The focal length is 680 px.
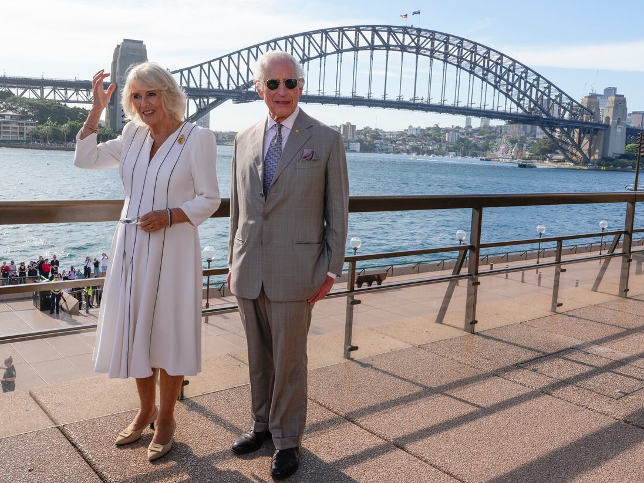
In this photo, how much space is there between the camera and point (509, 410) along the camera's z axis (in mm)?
2458

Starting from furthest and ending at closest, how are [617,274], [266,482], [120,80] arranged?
[120,80]
[617,274]
[266,482]

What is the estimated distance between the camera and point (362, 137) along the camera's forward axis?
77441mm

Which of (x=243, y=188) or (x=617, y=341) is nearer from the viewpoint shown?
(x=243, y=188)

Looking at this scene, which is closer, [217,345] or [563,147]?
[217,345]

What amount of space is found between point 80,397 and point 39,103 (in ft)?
255

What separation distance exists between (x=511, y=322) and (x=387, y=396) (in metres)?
1.35

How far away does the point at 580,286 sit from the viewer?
4.19 meters

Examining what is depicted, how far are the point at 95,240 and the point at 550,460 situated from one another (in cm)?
3765

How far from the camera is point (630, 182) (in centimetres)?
7861

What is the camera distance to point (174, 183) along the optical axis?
1950 mm

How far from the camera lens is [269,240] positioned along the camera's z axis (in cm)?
196

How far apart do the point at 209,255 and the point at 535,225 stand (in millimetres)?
52155

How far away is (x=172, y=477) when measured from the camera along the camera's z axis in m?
1.88

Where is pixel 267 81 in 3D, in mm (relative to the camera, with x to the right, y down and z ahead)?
(-155, -460, 1939)

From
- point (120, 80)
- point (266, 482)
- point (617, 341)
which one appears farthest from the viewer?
point (120, 80)

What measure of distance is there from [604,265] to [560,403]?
2131 millimetres

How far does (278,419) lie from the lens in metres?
1.99

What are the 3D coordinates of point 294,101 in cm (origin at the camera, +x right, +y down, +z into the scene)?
(-8, -41, 196)

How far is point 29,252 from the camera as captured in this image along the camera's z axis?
35470 millimetres

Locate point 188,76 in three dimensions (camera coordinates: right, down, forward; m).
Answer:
(-14.79, -18.38, 74.93)

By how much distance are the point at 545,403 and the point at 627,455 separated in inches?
17.2
